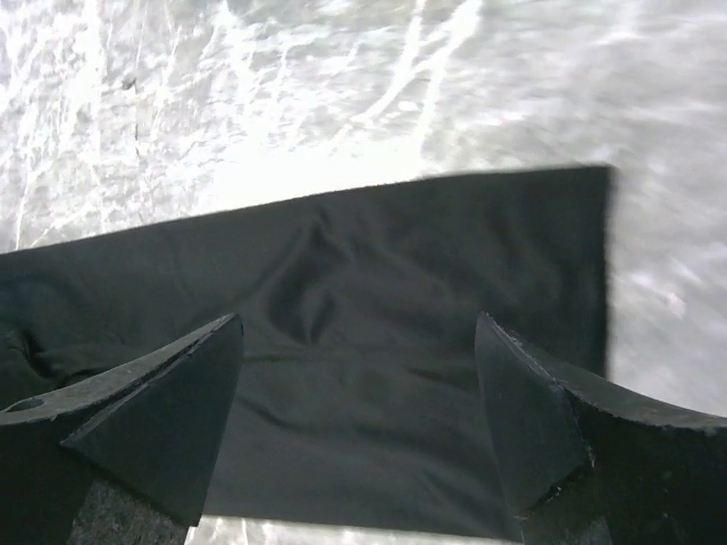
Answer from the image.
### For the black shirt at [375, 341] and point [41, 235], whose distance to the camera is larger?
point [41, 235]

